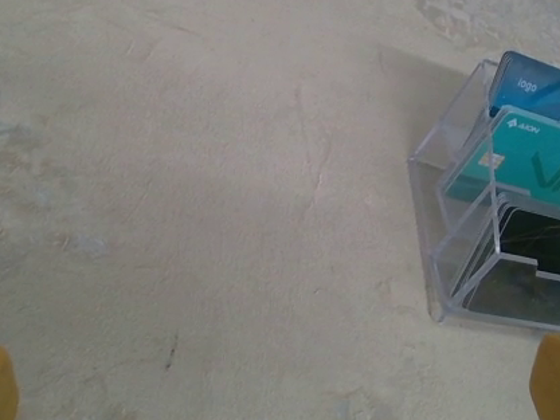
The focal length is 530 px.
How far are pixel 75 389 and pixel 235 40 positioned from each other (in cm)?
19.4

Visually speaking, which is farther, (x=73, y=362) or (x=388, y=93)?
(x=388, y=93)

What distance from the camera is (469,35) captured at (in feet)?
1.273

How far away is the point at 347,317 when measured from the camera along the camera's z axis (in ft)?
0.785

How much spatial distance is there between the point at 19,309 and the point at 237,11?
7.89 inches

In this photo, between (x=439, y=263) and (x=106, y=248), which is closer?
(x=106, y=248)

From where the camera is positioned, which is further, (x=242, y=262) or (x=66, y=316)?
(x=242, y=262)

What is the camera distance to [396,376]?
0.237 meters

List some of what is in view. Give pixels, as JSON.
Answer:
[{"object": "clear card stand", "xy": [537, 243]}]

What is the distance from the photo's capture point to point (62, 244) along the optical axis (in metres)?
0.201

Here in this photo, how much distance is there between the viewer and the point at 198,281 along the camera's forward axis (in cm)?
21.7

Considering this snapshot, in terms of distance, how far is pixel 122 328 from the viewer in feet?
0.648

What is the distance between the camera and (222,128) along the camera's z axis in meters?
0.257

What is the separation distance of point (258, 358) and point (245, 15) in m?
0.194

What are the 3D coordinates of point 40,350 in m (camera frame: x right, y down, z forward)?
(-0.083, 0.049, 0.183)

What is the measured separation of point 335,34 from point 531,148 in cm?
13.7

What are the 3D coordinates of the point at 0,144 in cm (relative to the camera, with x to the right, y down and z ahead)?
(-11.4, -2.7, 20.7)

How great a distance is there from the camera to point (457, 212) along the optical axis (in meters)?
0.270
